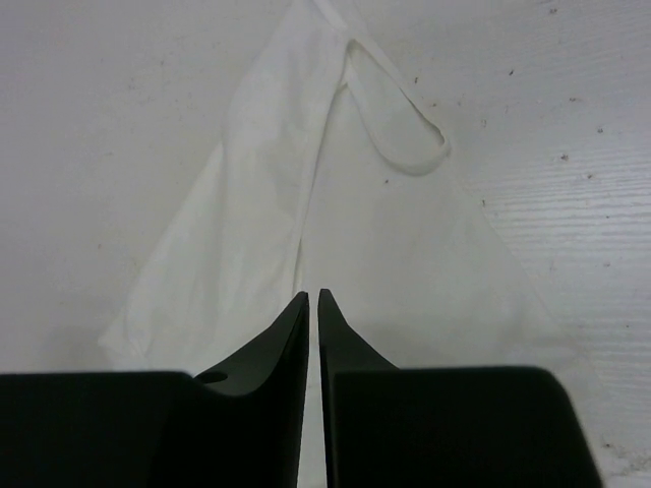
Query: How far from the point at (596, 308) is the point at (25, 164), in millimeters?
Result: 550
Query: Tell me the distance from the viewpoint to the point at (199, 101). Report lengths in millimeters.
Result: 326
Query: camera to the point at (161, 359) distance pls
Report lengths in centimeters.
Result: 31.8
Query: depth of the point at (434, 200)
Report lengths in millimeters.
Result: 229
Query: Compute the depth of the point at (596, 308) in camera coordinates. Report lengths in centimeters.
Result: 18.9
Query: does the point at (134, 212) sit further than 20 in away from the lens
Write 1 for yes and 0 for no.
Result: 0
